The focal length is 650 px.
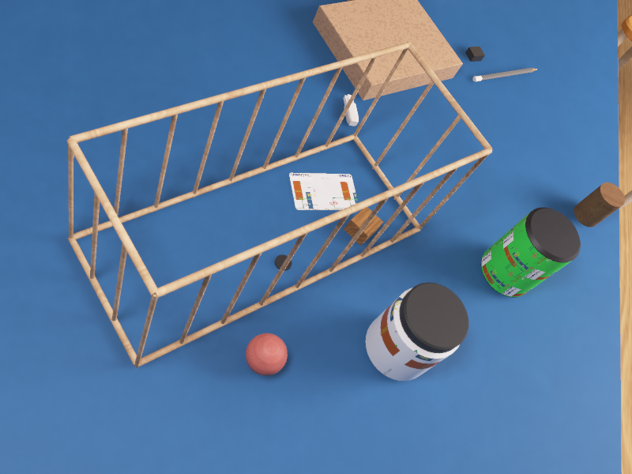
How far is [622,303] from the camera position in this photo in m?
1.966

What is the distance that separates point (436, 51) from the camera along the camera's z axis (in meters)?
0.979

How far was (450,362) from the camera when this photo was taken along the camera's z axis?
2.522 ft

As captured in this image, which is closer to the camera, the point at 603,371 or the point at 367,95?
the point at 603,371

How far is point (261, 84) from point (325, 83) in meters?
0.298

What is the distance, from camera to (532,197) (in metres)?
0.943

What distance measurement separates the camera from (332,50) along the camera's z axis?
954mm

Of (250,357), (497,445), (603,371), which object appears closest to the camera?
(250,357)

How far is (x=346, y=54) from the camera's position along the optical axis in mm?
928

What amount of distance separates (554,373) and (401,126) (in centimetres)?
35.8

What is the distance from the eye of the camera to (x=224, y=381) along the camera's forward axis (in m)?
0.674

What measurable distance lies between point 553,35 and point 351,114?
0.489 m

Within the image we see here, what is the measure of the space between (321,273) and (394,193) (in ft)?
0.566

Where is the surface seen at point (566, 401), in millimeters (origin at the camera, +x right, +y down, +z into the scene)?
(304, 200, 793)

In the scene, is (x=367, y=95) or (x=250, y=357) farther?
(x=367, y=95)

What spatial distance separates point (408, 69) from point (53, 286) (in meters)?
0.566

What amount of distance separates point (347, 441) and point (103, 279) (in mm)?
307

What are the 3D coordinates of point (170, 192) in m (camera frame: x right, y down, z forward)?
(-0.169, -0.052, 0.760)

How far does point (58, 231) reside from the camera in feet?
2.281

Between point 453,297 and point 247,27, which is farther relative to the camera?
point 247,27

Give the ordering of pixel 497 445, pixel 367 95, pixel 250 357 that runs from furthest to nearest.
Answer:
pixel 367 95 > pixel 497 445 > pixel 250 357

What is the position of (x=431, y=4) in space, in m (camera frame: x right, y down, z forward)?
(0.192, -0.386, 1.087)

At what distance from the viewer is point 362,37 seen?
0.942m
